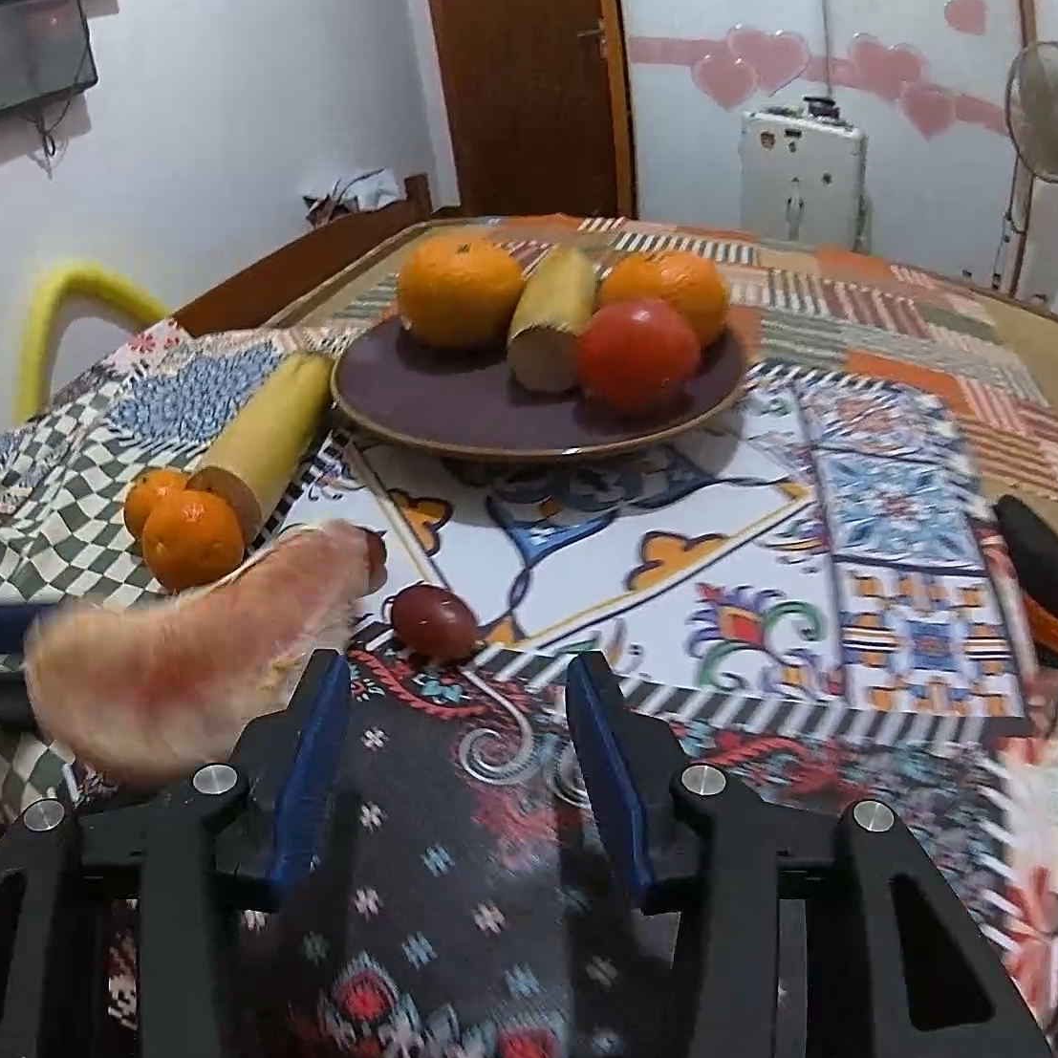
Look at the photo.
- If the arm carries something sideways from the small dark-red fruit at 433,617 to the pomelo segment, which direction does it move across the picture, right or left? Format: JSON
- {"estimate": "left"}
- To keep the pomelo segment from colliding with the small dark-red fruit at 433,617, which sideways direction in the image should it not be moved, right or left? Format: JSON
- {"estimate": "right"}
